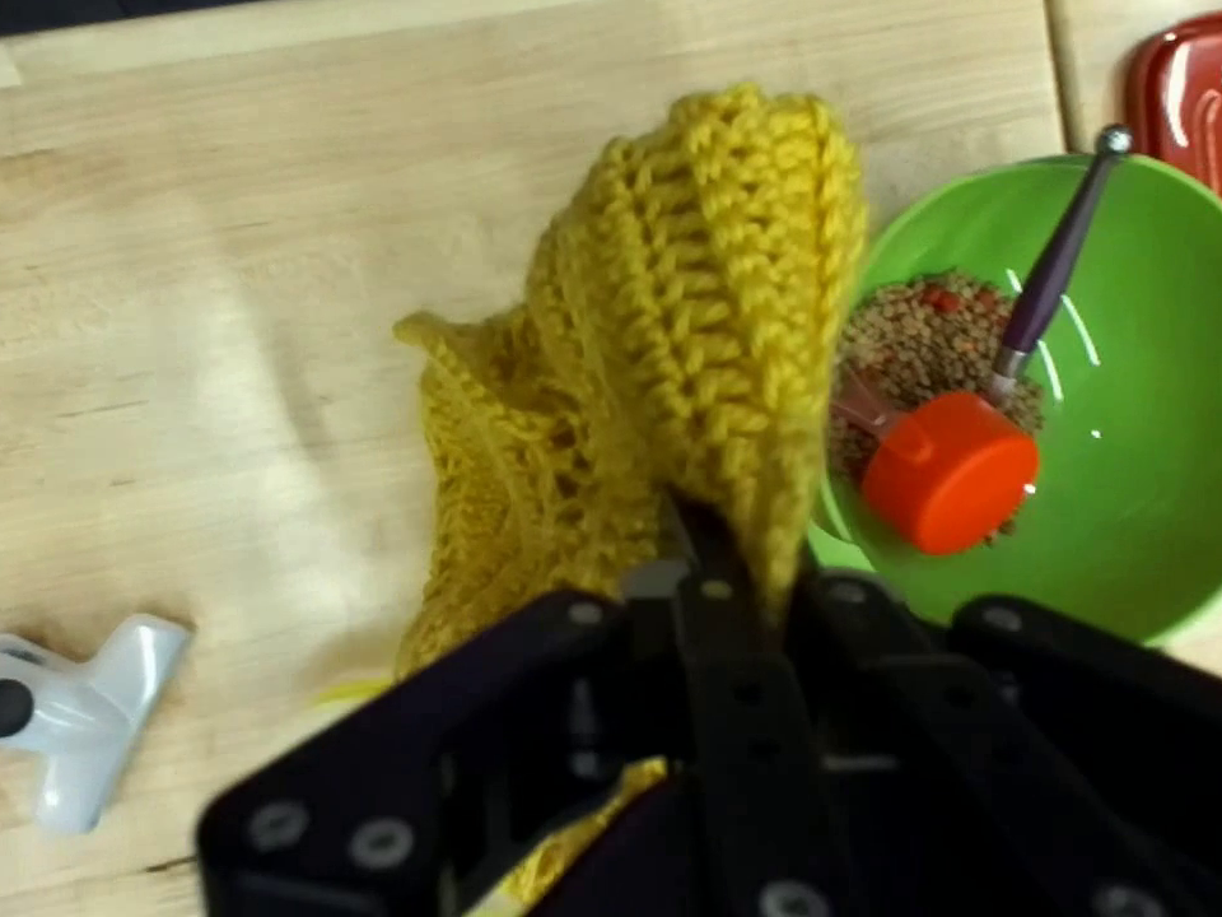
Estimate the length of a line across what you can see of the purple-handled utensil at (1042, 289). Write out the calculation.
Physical size ~ 10.2 cm
Edge pixels: (997, 384), (1121, 126)
Apparent size = sqrt((1121 - 997)**2 + (384 - 126)**2) = 286 px
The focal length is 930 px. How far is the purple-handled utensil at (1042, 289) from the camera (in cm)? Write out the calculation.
Depth = focal length * physical size / apparent size = 930 * 10.2 / 286 = 33.2 cm
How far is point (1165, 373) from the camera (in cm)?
38.9
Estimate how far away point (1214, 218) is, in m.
0.337
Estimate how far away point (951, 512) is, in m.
0.357
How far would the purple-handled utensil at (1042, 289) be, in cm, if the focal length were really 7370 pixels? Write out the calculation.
Depth = focal length * physical size / apparent size = 7370 * 10.2 / 286 = 262.8 cm
